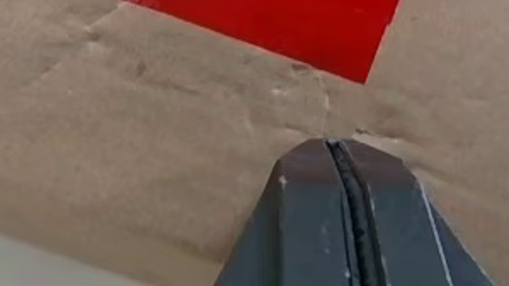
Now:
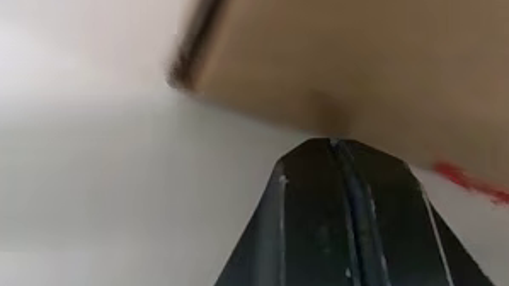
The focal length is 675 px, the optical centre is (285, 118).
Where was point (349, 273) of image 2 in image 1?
on the gripper
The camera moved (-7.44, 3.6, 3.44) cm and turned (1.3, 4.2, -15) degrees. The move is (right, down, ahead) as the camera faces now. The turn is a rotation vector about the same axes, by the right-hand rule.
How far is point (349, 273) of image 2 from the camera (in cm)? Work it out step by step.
In image 1: it moves with the camera, so can't triangulate
Depth ≈ 6.3 cm
